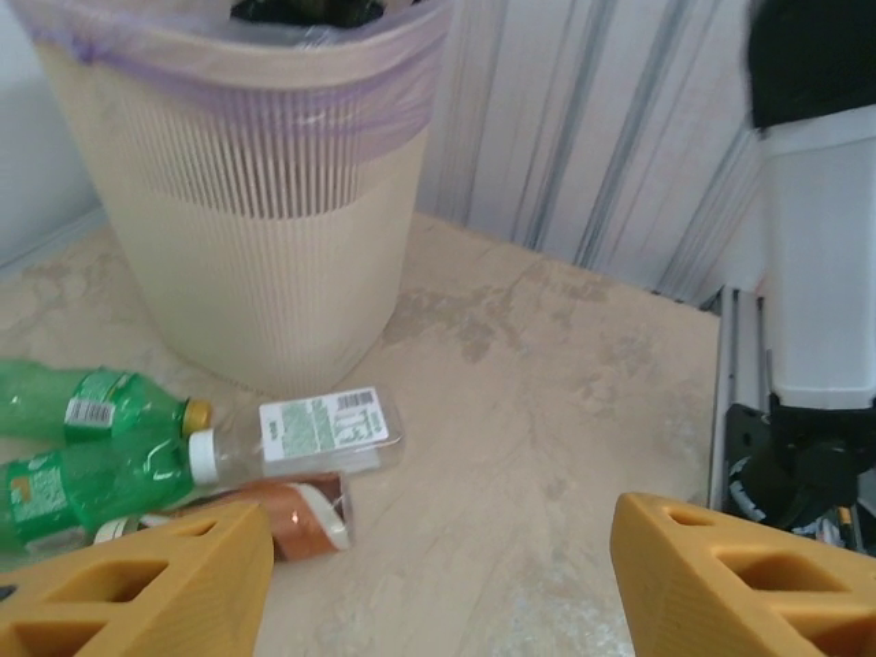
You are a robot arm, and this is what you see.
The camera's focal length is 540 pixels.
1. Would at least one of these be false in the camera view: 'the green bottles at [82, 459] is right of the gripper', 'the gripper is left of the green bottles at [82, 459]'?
Yes
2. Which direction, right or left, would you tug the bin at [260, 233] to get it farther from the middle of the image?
Left
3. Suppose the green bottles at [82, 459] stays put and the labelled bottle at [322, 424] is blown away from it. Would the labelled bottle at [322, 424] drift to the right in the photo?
Yes
